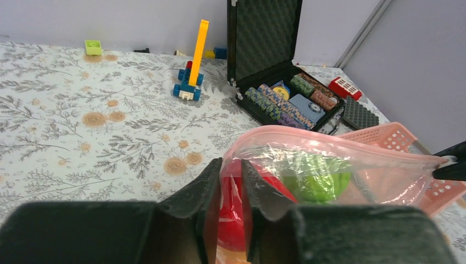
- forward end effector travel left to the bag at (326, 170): 17 millimeters
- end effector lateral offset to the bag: right 75 millimeters
